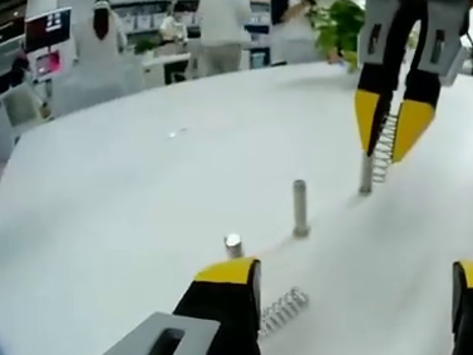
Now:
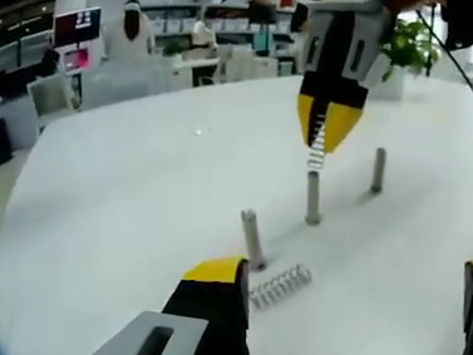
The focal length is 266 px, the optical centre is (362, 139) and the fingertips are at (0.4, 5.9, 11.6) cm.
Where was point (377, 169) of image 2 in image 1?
[365, 168]
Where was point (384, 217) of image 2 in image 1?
[379, 220]
